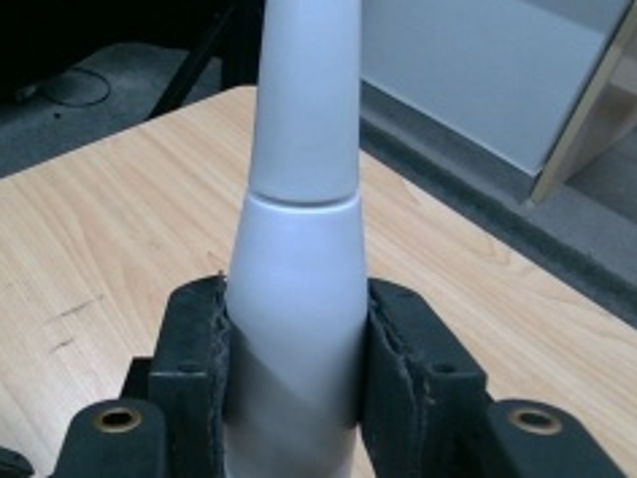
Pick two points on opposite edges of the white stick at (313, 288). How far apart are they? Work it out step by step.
Physical size ≈ 2.1 cm
Opposite edges: (228, 288), (365, 289)
Size in pixels = √((365 − 228)² + (289 − 288)²) = 137 px
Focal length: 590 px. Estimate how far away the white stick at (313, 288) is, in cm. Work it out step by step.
Depth = focal length × physical size / size in pixels = 590 × 2.1 / 137 = 9.0 cm
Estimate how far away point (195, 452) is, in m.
0.077
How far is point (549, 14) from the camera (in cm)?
118.0
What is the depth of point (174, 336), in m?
0.084
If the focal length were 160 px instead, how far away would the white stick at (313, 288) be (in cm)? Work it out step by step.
Depth = focal length × physical size / size in pixels = 160 × 2.1 / 137 = 2.5 cm
